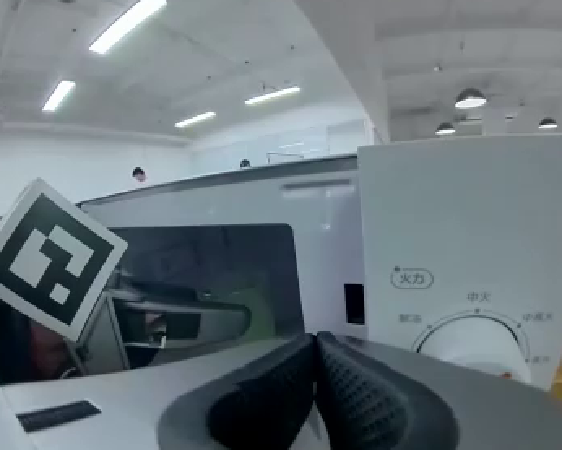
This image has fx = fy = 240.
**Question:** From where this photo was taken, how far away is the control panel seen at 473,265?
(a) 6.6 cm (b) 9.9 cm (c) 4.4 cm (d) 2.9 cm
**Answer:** a

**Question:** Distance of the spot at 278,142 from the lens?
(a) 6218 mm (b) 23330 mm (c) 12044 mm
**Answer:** a

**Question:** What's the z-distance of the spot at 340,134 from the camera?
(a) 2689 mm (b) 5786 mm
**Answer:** b

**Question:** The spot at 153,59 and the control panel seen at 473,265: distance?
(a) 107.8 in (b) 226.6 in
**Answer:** b

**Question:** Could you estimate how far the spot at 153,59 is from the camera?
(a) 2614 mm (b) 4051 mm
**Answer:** b

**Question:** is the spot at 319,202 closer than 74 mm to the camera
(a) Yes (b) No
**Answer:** b

